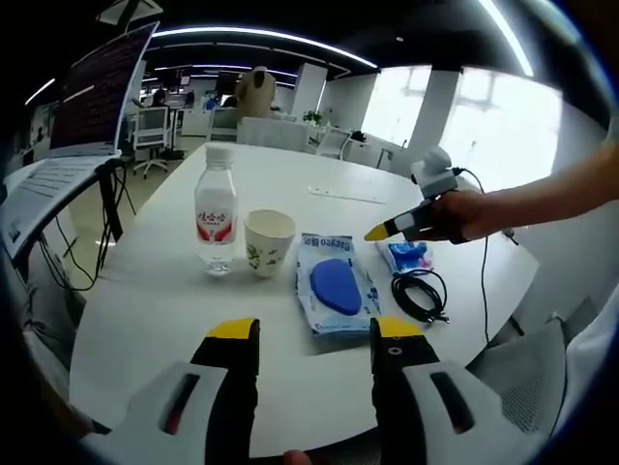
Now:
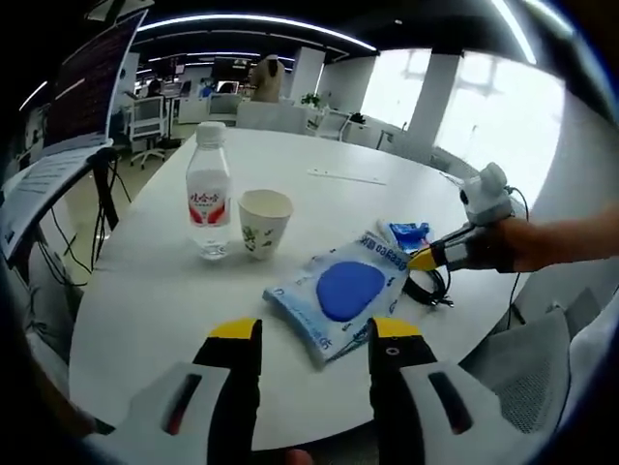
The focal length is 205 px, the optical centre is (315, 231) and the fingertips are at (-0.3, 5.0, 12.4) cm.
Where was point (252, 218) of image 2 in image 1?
[257, 238]
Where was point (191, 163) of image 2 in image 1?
[200, 182]
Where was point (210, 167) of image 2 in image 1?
[218, 187]
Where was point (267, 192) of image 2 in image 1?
[271, 212]
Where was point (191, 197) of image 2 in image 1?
[199, 215]
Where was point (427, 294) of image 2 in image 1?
[423, 311]
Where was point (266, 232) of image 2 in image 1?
[270, 251]
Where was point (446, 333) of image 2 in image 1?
[443, 346]
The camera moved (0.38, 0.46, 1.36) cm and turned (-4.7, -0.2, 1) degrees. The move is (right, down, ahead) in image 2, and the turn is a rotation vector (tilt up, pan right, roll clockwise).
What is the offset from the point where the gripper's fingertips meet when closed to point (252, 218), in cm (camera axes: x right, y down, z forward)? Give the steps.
Same point in image 1: (257, 238)
Lens distortion: small
Without the rotation = (257, 238) rotated by (4.7, 0.2, -1) degrees = (258, 222)
Shift in x = 258 − 252 = 6 px, too small to triangulate
Depth ≈ 23.5 cm
Right of the camera ≈ -7.4 cm
Down from the camera ≈ -1.5 cm
From the fingertips = (right, down, depth) − fingertips = (-7.4, -1.5, 23.5) − (-0.3, 5.0, 12.4) = (-7.1, -6.5, 11.1) cm
Between the fingers? no
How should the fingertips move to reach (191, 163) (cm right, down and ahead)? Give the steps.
Same point in image 1: (200, 182)
Lens distortion: too large to triangulate
Depth ≈ 18.2 cm
Right of the camera ≈ -13.2 cm
Down from the camera ≈ -7.3 cm
From the fingertips = (right, down, depth) − fingertips = (-13.2, -7.3, 18.2) − (-0.3, 5.0, 12.4) = (-12.9, -12.3, 5.8) cm
Between the fingers? no
